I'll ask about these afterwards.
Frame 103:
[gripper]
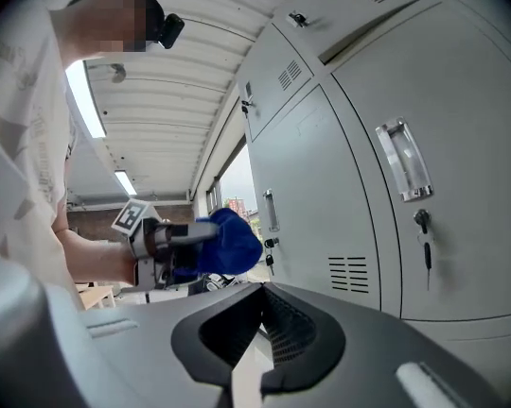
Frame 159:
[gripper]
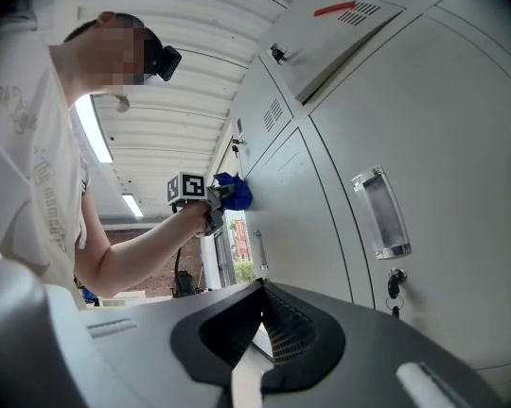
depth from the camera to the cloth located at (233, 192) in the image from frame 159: 17.2 inches
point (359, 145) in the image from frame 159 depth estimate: 6.2 inches
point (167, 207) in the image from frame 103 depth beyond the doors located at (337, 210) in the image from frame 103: 158.0 inches
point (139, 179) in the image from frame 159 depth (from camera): 96.7 inches
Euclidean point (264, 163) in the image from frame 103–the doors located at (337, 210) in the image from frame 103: 9.5 inches
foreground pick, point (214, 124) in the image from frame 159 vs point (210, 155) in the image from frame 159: Point (214, 124) in the image from frame 159
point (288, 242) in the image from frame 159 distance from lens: 11.0 inches
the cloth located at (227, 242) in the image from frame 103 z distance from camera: 8.0 inches
